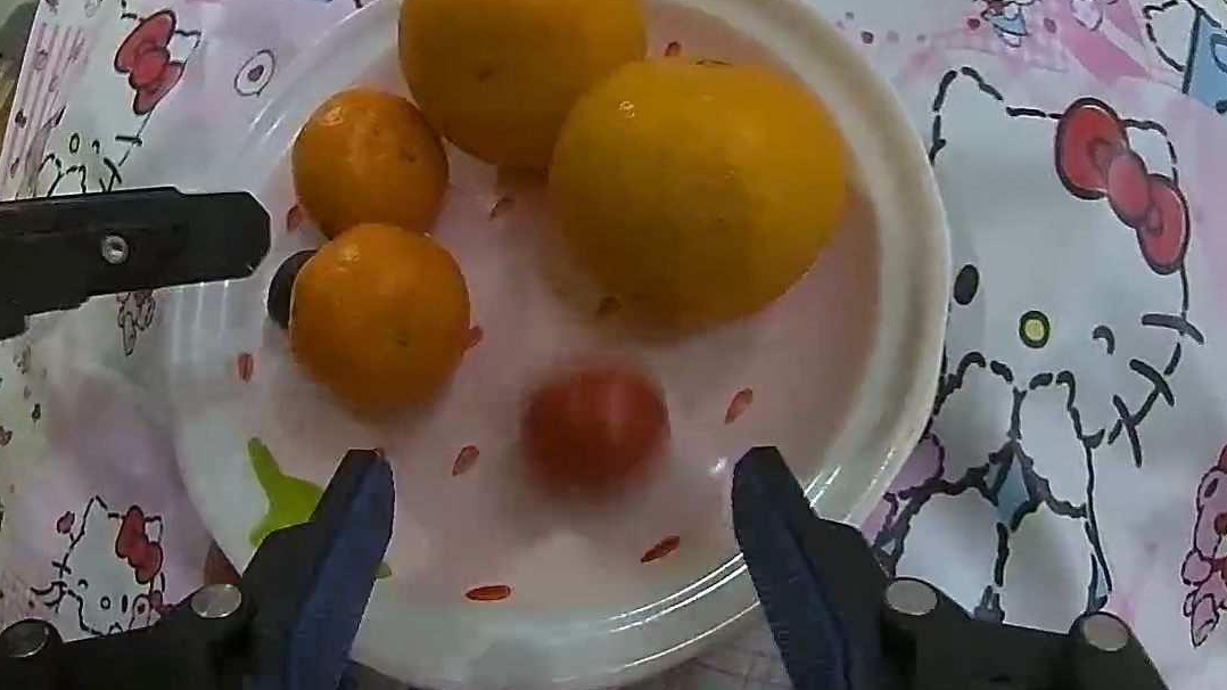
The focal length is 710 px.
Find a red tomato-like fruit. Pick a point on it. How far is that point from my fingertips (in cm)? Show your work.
Where the fingertips would meet: pixel (566, 480), depth ≈ 12.9 cm
Red tomato-like fruit: pixel (598, 424), depth ≈ 13.9 cm
Ahead = object depth − fingertip depth = 13.9 − 12.9 = 1.0 cm
Right of the fingertips ≈ 0.6 cm
Down from the fingertips ≈ -0.9 cm
Straight-line distance = √(ahead² + right² + down²) = √(1.0² + 0.6² + (-0.9)²) = 1.5 cm
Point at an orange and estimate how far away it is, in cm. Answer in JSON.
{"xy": [516, 18], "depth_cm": 15.2}
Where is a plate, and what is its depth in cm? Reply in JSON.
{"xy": [509, 589], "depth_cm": 14.2}
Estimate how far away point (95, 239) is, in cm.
10.7
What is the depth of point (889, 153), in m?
0.145
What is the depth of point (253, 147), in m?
0.198
